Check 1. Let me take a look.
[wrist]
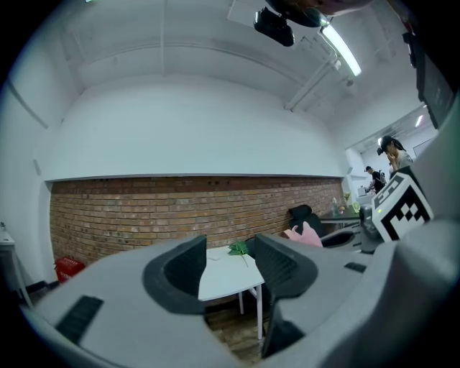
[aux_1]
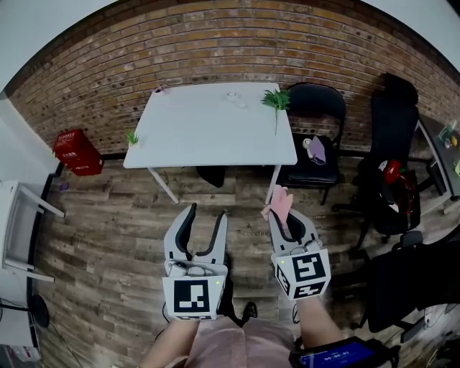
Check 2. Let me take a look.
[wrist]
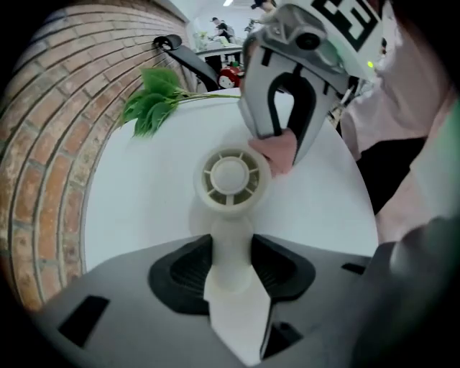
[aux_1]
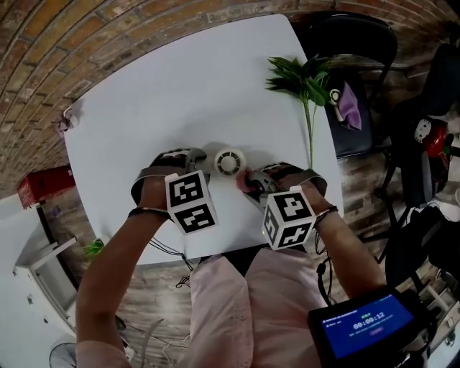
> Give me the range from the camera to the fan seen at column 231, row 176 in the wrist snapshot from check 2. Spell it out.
Ten centimetres
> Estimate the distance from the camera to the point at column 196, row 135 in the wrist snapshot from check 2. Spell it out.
Seventeen centimetres
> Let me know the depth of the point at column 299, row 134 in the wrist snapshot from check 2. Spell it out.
Nine centimetres
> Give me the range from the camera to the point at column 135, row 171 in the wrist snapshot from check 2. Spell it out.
Sixteen centimetres
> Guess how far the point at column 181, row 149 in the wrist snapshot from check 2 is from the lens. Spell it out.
Sixteen centimetres
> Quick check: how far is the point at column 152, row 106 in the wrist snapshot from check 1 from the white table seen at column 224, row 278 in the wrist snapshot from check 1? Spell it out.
One hundred sixty-five centimetres
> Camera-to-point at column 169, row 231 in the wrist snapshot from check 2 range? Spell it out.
Twelve centimetres
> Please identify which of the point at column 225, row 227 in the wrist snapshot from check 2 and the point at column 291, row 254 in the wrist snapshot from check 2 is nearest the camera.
The point at column 291, row 254 in the wrist snapshot from check 2
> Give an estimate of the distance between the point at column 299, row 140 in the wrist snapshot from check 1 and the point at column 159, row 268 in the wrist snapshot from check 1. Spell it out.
Two hundred three centimetres
